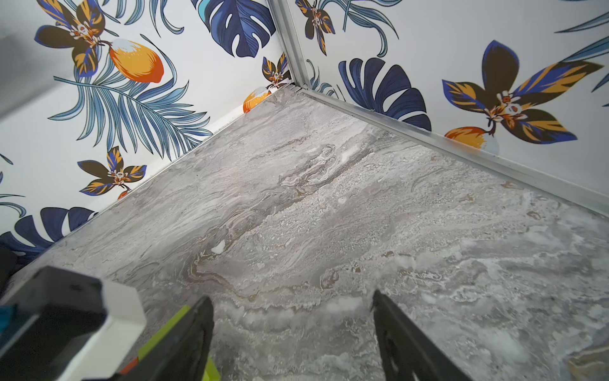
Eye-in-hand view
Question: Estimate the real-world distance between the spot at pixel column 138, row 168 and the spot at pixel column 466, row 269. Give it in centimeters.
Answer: Somewhere around 65.0 cm.

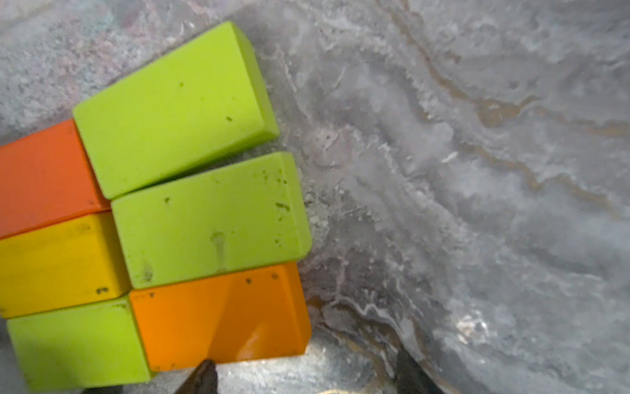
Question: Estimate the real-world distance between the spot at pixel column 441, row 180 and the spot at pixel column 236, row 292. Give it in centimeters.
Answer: Somewhere around 7.0 cm.

